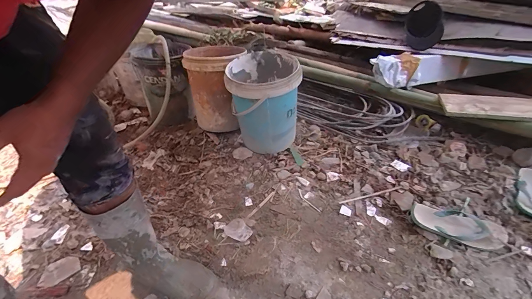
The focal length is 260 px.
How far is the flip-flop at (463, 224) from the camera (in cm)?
85.6
